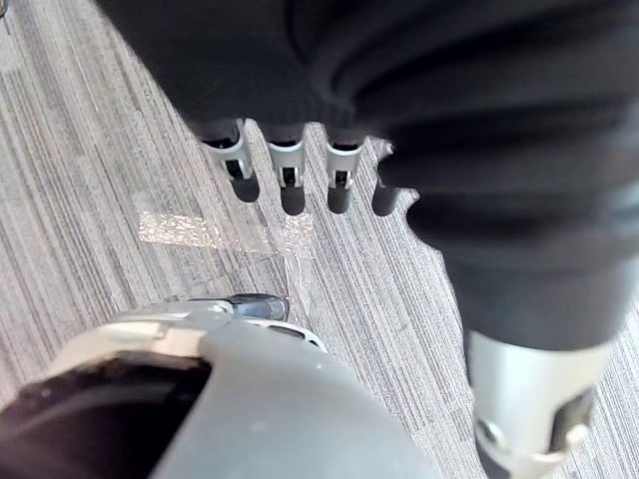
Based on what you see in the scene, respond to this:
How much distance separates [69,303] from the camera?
0.558 meters

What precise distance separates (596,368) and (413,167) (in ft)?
0.204

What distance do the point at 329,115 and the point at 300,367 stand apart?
0.064 metres

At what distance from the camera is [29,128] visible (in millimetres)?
547

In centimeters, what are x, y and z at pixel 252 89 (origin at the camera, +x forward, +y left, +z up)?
(7.4, 1.9, 3.9)

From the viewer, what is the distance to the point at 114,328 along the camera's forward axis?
0.232 ft

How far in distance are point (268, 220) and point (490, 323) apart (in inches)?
21.47

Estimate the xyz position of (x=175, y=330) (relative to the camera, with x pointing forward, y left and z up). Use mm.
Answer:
(66, 34, -18)

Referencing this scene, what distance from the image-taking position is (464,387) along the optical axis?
622 mm

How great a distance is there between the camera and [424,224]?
0.230ft

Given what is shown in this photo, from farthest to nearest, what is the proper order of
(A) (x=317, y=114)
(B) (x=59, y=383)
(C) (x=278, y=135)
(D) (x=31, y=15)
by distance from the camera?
(D) (x=31, y=15)
(C) (x=278, y=135)
(A) (x=317, y=114)
(B) (x=59, y=383)

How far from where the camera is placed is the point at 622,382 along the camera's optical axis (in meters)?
0.647

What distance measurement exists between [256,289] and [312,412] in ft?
1.787

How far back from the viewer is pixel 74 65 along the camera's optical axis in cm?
55.2

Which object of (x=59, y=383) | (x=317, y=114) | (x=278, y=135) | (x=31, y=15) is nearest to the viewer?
(x=59, y=383)

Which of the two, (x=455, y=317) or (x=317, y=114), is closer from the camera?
(x=317, y=114)

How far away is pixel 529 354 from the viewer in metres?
0.071

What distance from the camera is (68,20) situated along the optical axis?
0.549 metres

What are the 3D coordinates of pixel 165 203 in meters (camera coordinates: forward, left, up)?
(0.570, 0.307, 0.086)

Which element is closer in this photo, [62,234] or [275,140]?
[275,140]

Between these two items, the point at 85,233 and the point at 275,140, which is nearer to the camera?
the point at 275,140

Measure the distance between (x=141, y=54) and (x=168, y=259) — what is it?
1.865 ft

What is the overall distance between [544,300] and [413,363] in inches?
24.01
